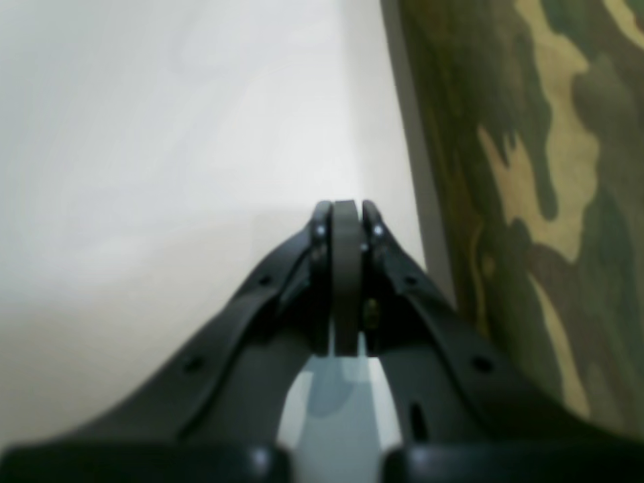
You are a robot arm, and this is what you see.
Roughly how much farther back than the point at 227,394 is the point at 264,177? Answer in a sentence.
The additional distance from the camera to the point at 264,177, beyond the point at 227,394, is 2.7 inches.
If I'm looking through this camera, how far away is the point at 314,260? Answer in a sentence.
The range from the camera to the point at 314,260 is 3.7 inches.
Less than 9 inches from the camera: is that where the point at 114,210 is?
Yes.
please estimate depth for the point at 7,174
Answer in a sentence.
From the lens, the point at 7,174 is about 4.9 inches away.
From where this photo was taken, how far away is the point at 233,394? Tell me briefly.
The point at 233,394 is at a depth of 2.5 inches.
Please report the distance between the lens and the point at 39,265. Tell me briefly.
The point at 39,265 sits 4.8 inches from the camera.
